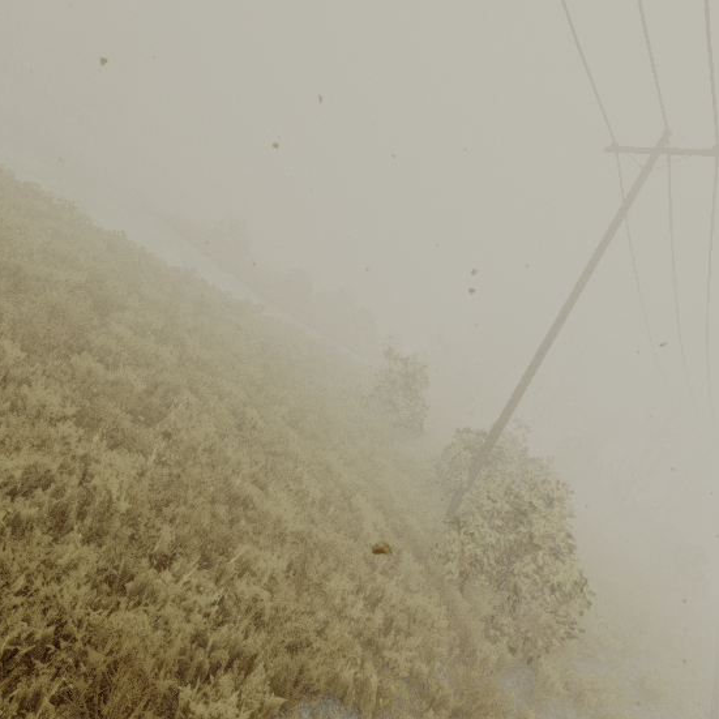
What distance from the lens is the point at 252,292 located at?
25190 mm

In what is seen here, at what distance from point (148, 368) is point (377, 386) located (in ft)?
29.4

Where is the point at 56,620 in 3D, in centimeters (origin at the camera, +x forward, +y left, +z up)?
(341, 245, -212)

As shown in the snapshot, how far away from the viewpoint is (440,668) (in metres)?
5.88

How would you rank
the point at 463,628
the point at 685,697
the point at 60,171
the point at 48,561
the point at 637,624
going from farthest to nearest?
the point at 60,171
the point at 637,624
the point at 685,697
the point at 463,628
the point at 48,561

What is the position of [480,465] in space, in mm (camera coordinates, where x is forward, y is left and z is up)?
(11658, -3434, -2993)

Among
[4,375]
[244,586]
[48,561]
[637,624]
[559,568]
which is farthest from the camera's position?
[637,624]

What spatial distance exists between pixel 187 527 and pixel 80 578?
49.5 inches

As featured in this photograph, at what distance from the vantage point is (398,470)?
38.6 feet

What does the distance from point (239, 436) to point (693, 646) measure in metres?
20.9

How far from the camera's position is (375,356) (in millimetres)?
32955

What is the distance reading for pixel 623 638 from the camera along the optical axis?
1071cm

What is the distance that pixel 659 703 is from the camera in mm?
9495

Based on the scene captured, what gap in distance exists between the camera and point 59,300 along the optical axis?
25.7ft

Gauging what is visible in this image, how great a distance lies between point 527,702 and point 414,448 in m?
8.36

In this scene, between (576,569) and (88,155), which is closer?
(576,569)

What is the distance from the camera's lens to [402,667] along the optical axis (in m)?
4.99

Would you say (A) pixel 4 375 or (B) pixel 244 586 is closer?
(B) pixel 244 586

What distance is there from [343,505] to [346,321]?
102ft

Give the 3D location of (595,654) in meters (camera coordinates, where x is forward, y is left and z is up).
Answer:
(9.35, -5.42, -6.77)

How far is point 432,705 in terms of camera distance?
16.6ft

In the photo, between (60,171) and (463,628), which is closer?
(463,628)
